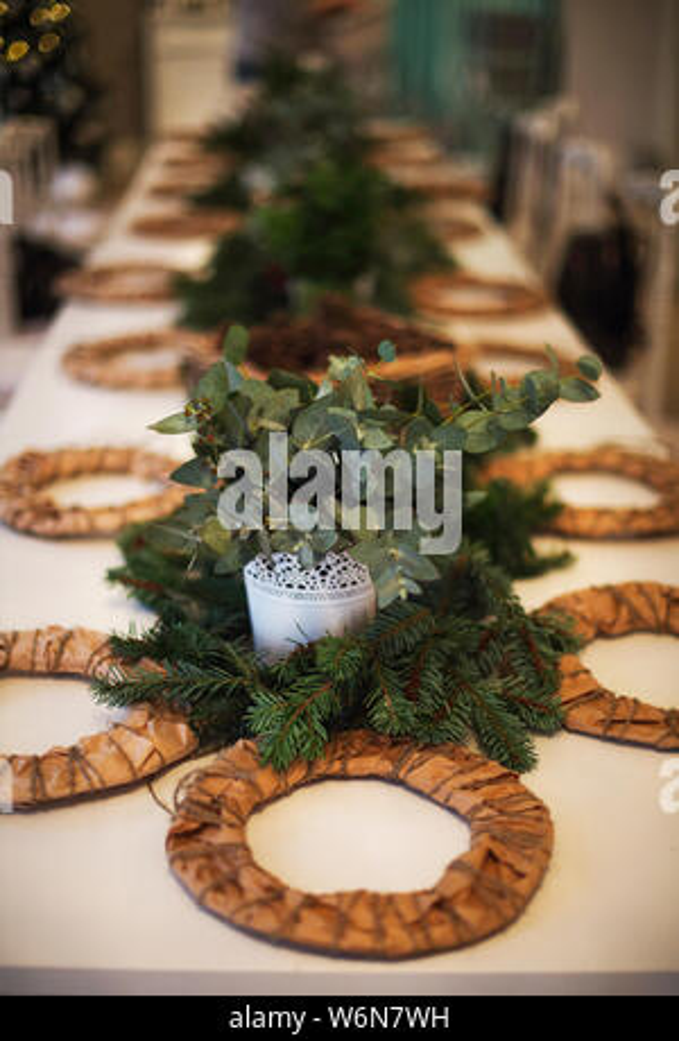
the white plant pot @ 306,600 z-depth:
1.81 metres
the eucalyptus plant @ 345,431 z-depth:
1.71 metres
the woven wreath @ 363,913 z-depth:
1.54 metres
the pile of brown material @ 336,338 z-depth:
2.40 metres
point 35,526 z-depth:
2.26 metres
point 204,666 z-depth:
1.84 metres
